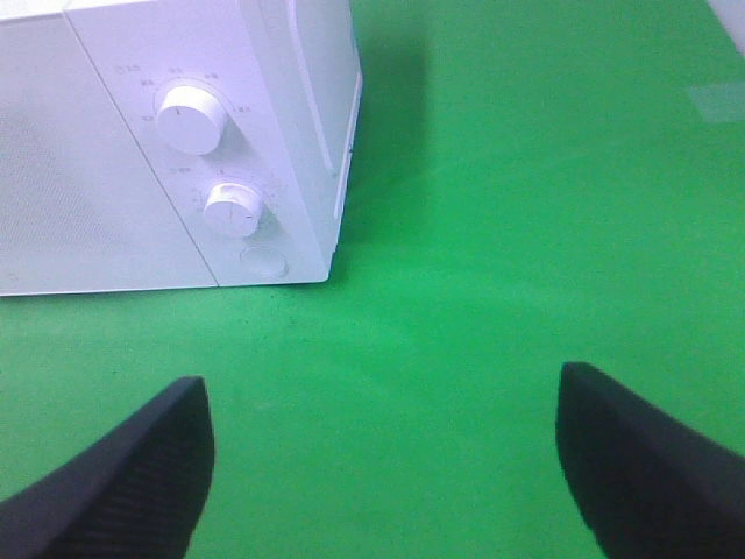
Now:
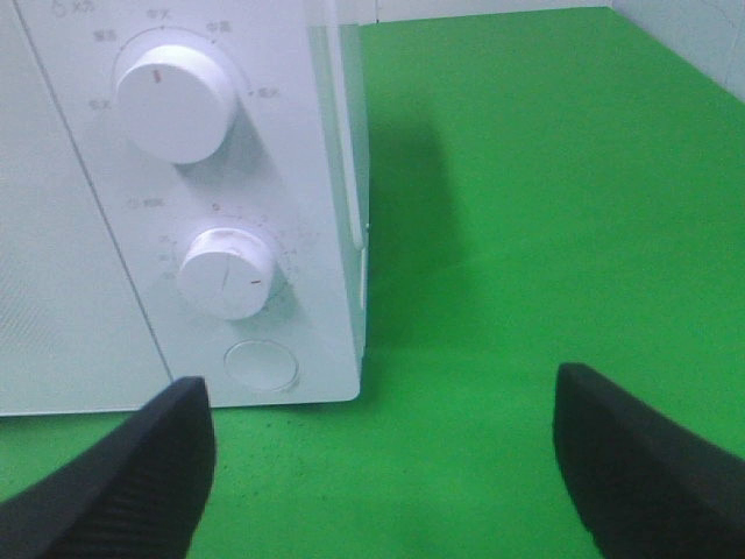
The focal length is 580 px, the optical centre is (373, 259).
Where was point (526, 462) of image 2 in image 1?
[434, 321]
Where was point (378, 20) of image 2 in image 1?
out of view
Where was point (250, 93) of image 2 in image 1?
[234, 110]
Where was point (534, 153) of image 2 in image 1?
[505, 65]
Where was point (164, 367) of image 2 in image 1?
[203, 261]
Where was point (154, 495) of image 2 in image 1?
on the gripper
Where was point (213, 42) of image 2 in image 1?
[208, 85]
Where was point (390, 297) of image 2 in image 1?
[363, 204]
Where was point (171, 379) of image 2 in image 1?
[209, 268]
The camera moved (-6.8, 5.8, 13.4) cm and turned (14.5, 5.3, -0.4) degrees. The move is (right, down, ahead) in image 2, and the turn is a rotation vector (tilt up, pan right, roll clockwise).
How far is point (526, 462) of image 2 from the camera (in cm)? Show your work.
In image 1: (434, 321)
Lens distortion: small
Corrected for the turn = (434, 321) rotated by (-14.5, -5.3, 0.4) degrees = (381, 477)
Parallax in x = 381 - 526 = -145 px
Pixels from centre = 381 - 373 = 8 px
Depth = (focal length · move right - pixels from centre · move ahead) / parallax = (580 · (-6.8) - 8 · 13.4) / (-145) = (-3944 - 107.2) / (-145) = -4051.2 / (-145) = 27.9 cm
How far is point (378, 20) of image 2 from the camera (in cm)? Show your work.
In image 1: out of view, so can't triangulate
Depth by eye ≈ 91.3 cm
